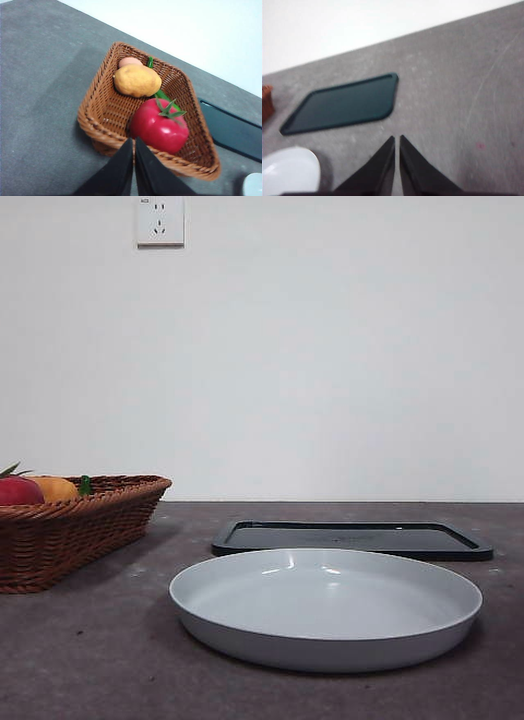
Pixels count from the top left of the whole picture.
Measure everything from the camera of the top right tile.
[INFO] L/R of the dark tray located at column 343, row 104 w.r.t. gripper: left
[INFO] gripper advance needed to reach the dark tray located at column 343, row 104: 289 millimetres
